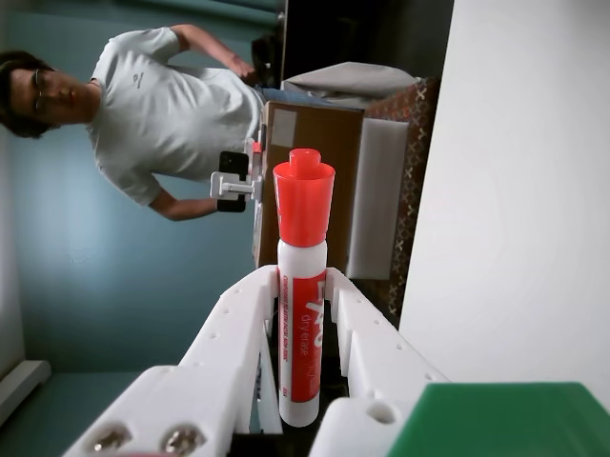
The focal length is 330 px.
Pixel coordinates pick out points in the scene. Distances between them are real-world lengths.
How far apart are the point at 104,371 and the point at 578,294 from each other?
466.8cm

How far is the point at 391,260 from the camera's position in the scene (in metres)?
0.968

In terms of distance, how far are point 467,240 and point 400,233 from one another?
1.677 ft

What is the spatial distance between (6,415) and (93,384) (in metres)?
0.815

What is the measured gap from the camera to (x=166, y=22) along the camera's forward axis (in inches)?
116.84

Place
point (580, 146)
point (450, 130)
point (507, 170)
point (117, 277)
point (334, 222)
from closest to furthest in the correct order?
1. point (580, 146)
2. point (507, 170)
3. point (450, 130)
4. point (334, 222)
5. point (117, 277)

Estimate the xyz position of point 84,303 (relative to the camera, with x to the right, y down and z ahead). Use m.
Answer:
(-2.362, 0.754, 3.568)

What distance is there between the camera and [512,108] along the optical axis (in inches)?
13.97

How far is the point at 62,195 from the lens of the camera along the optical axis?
3.241 metres

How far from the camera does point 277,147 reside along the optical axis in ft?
2.864

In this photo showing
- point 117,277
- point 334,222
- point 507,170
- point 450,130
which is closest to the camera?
point 507,170

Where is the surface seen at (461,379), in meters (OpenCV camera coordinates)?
(0.192, 0.178, 0.404)

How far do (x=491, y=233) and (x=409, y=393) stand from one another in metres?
0.359

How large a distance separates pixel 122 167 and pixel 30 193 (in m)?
2.851

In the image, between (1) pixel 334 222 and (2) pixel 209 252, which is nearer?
(1) pixel 334 222

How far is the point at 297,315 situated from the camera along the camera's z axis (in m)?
0.145

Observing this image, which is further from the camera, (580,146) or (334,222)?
(334,222)

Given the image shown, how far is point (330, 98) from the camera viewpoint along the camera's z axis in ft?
5.715

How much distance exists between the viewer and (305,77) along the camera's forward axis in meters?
1.696

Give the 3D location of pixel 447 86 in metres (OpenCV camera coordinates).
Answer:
(0.206, -0.211, 0.476)

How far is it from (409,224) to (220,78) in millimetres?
854

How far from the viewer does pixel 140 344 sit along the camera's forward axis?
378.8cm

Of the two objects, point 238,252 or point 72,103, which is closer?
point 72,103
